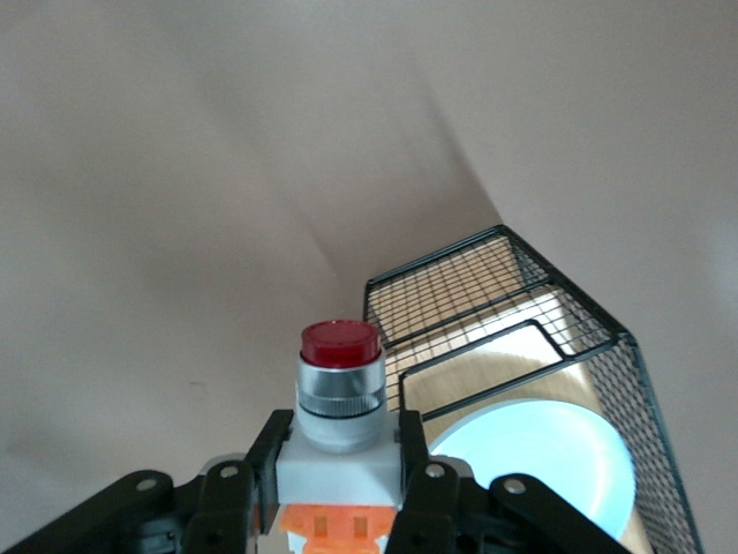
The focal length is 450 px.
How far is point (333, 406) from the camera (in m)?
0.127
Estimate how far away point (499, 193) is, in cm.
44.6
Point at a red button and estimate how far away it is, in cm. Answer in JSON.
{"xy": [337, 343], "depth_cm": 12.8}
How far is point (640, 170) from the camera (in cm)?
43.5
